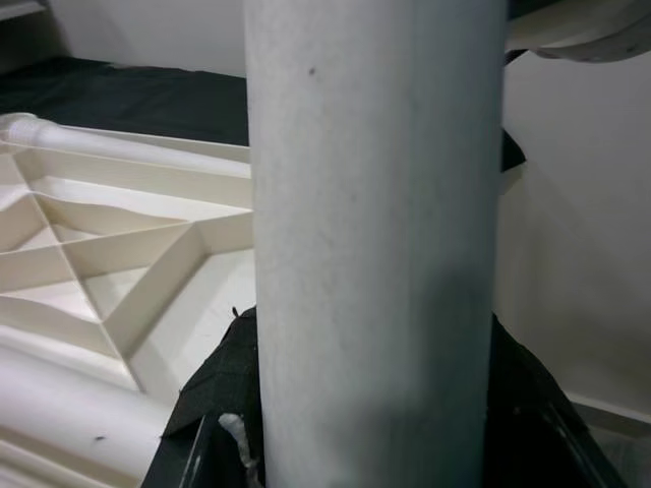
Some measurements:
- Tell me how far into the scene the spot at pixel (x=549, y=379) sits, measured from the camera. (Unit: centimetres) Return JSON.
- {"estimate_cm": 6.8}
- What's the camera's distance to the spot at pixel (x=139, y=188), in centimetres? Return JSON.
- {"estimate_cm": 41.4}
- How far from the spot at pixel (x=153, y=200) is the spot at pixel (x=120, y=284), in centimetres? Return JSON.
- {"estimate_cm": 11.1}
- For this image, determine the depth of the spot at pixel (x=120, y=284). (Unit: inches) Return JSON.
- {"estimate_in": 12.5}
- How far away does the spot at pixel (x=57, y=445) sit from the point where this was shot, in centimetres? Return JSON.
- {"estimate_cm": 19.0}
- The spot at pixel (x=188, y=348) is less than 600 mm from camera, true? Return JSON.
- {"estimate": true}
